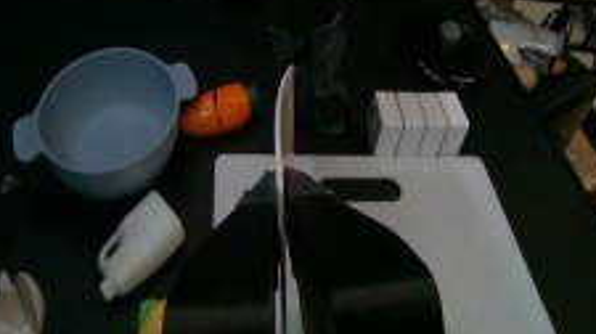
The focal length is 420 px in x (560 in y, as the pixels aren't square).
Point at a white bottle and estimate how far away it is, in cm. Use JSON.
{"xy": [152, 231], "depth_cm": 32.8}
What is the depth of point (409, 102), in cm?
43.1
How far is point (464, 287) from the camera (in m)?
0.352
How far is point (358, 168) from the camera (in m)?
0.417
